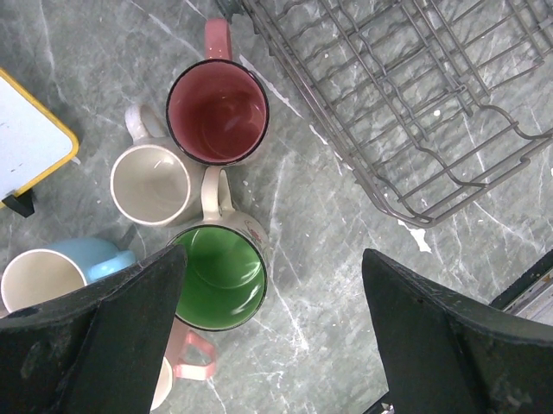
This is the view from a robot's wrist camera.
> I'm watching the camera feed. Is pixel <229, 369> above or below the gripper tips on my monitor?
Pixel <229, 369> appears below the gripper tips in the shot.
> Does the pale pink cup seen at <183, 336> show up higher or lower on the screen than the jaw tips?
In the camera image, the pale pink cup seen at <183, 336> appears lower than the jaw tips.
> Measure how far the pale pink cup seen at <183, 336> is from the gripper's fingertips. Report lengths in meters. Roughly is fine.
0.27 meters in a straight line.
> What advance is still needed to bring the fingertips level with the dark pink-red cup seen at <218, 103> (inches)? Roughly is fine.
Estimated 10 inches.
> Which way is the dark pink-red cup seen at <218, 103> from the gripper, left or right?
The answer is left.
